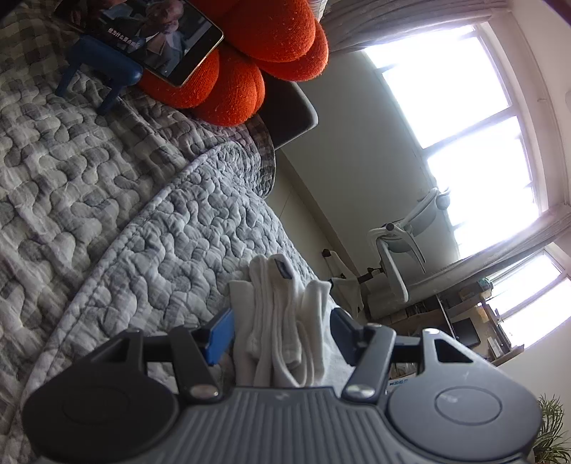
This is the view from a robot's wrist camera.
Query: Which sits in front relative to the camera, the point at <390, 321> or the point at <138, 75>?
Result: the point at <138, 75>
Query: Which sits in front relative to the camera, the point at <248, 275> or the point at <412, 80>?
Result: the point at <248, 275>
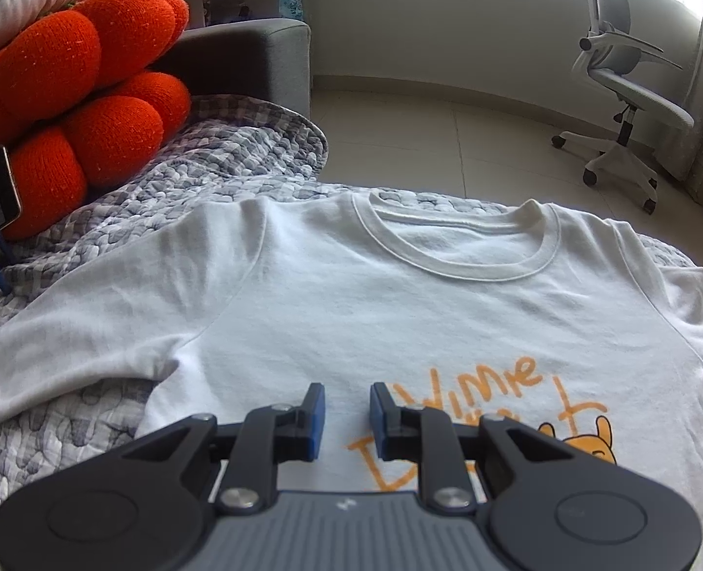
Query: Which sits in front relative to the camera, the point at <180, 135> or the point at <517, 180>?
Result: the point at <180, 135>
Query: Which sits in front relative to the camera, the point at <106, 134> or the point at <182, 262>?
Result: the point at <182, 262>
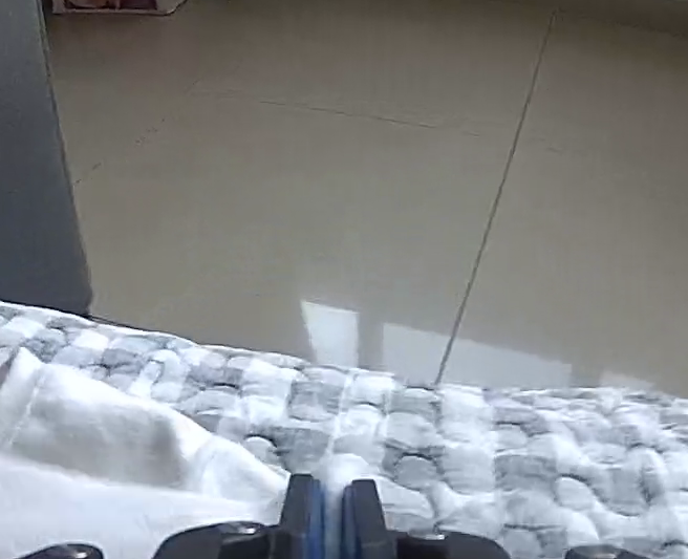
Query: Which sits in front relative to the camera, the point at <200, 214> or the point at <426, 133>?
Result: the point at <200, 214>
Query: Which sits in front relative to the camera, the point at <535, 28> or the point at <130, 194>?
Result: the point at <130, 194>
